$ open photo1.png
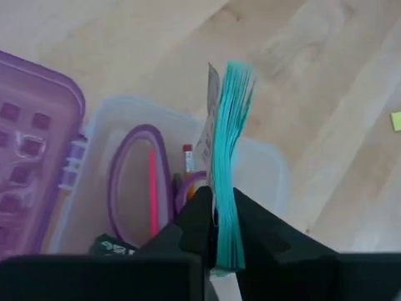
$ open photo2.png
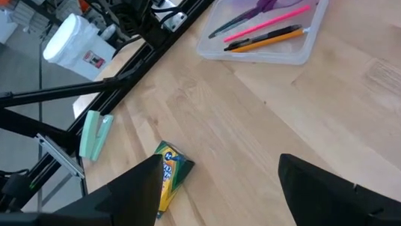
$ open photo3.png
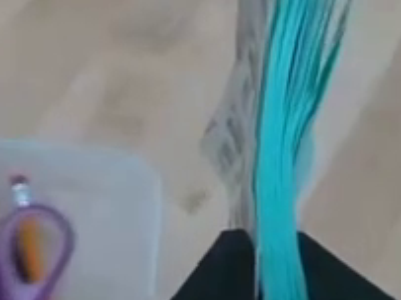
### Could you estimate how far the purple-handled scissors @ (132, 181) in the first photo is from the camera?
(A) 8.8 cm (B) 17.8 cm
B

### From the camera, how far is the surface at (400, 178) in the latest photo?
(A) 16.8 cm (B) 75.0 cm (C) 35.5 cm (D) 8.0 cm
C

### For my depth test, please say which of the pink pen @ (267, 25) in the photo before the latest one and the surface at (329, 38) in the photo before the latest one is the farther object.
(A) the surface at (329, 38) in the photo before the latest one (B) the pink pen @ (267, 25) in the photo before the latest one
B

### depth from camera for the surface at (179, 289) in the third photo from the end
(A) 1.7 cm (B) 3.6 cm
B

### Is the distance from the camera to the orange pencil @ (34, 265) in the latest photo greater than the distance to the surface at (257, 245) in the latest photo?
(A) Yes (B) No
A

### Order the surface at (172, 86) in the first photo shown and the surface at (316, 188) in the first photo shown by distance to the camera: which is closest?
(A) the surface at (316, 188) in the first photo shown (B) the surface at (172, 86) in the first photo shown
B

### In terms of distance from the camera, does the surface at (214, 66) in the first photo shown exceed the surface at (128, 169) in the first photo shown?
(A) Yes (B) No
A

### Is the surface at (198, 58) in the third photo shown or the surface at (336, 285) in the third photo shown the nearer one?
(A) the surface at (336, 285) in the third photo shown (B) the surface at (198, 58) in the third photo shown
A

